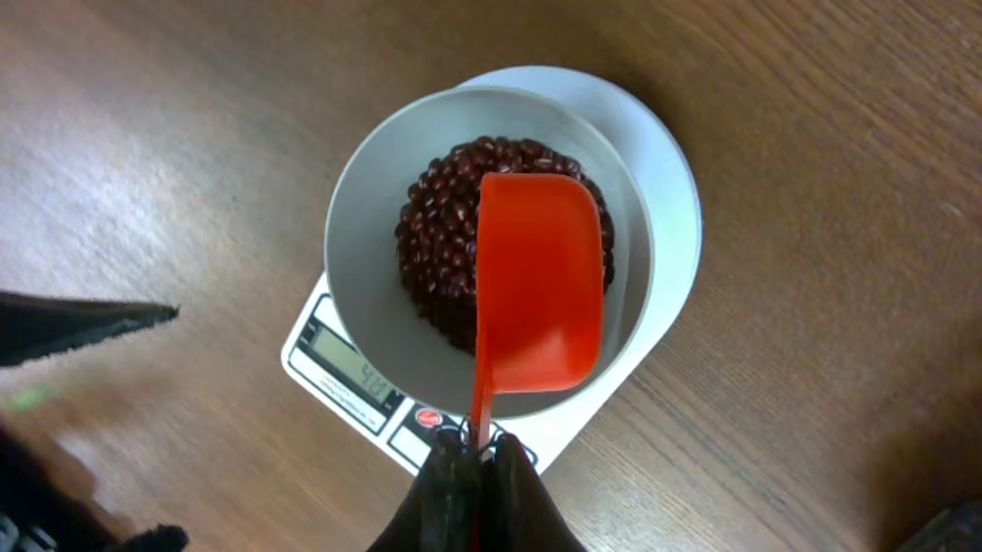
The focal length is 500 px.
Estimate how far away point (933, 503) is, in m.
0.236
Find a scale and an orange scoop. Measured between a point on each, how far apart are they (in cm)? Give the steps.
Scale: pixel (396, 422), depth ≈ 27.3 cm
Orange scoop: pixel (540, 262), depth ≈ 11.2 cm
Offset in the image plane ≈ 10.4 cm
Depth offset = 27.3 - 11.2 = 16.1 cm
Distance = sqrt(offset in the image plane^2 + depth offset^2) = sqrt(10.4^2 + 16.1^2) = 19.2 cm
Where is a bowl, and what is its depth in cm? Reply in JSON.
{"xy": [462, 114], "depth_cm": 18.7}
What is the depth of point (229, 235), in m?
0.298
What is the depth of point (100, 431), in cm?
34.6
